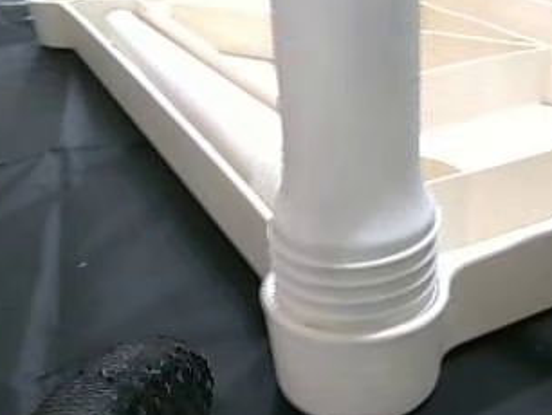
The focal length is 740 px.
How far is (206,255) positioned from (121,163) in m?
0.12

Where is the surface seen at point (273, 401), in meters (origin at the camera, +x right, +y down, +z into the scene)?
(-0.001, 0.061, 0.228)

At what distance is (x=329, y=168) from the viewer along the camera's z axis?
7.14 inches

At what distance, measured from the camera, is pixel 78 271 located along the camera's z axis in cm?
31.8

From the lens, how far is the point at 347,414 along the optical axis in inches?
8.11

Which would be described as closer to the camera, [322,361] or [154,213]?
[322,361]

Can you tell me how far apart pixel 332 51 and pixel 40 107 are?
1.236ft

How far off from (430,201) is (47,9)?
0.44m

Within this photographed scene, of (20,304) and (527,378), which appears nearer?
(527,378)

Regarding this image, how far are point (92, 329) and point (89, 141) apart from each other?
188 millimetres

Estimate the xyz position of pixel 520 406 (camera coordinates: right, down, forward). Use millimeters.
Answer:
(73, 60, 207)

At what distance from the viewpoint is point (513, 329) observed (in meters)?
0.23

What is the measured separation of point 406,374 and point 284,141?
73mm

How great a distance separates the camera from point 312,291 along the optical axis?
0.634ft

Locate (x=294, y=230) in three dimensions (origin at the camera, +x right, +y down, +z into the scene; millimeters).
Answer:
(5, 6, 191)

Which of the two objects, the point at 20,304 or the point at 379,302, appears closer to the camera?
the point at 379,302

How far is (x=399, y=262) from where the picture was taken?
18.7 centimetres

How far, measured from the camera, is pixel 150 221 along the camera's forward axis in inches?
13.72

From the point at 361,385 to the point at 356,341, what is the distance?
0.02m

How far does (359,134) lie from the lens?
17.7 centimetres

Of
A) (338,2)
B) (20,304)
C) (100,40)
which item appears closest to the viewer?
(338,2)

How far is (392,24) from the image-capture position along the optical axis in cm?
17.0

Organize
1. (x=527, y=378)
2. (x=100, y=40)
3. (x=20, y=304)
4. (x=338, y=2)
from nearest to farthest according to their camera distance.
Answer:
1. (x=338, y=2)
2. (x=527, y=378)
3. (x=20, y=304)
4. (x=100, y=40)
